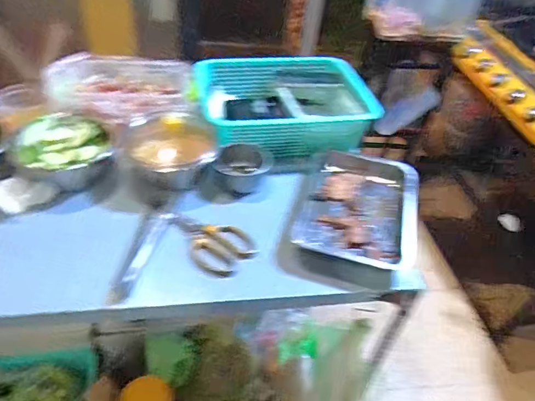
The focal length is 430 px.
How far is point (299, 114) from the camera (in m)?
0.953
